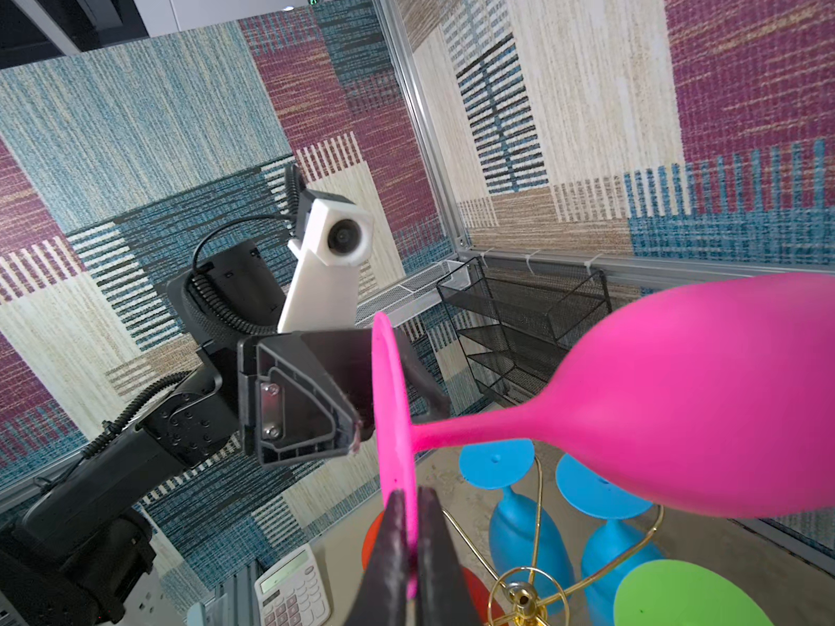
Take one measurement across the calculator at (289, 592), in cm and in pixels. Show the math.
True size ~ 13.2 cm
Opposite edges: (258, 602), (323, 583)
Apparent size = sqrt((323 - 258)**2 + (602 - 583)**2) = 68 px
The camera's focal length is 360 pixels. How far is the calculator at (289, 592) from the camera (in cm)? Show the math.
Depth = focal length * true size / apparent size = 360 * 13.2 / 68 = 69.9 cm
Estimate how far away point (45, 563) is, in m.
0.308
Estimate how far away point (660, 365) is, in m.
0.109
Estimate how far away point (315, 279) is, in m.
0.218
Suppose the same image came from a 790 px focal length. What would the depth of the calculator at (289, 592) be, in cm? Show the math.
Depth = focal length * true size / apparent size = 790 * 13.2 / 68 = 153.4 cm
